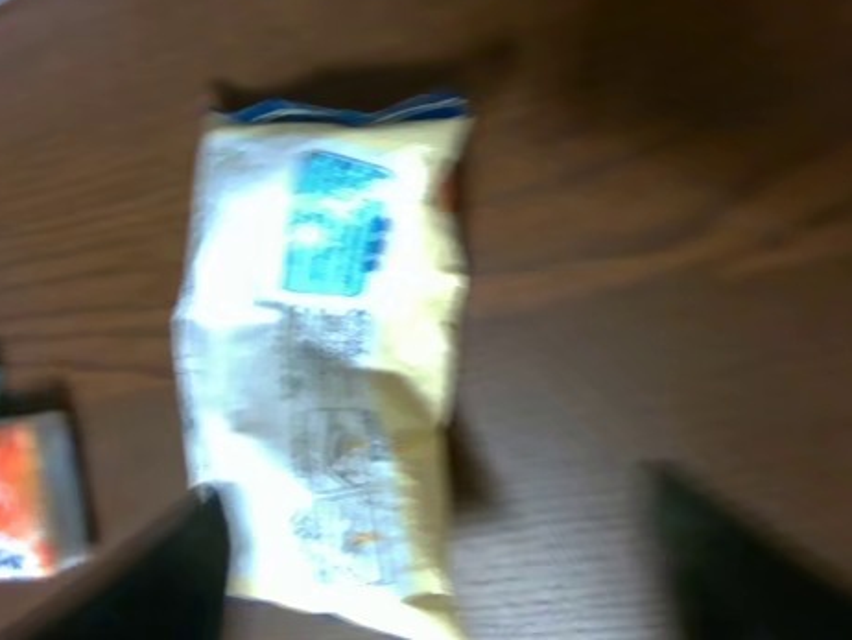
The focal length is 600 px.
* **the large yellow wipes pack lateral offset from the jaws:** Left 3.7 centimetres.
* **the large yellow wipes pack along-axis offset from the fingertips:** 12.9 centimetres.
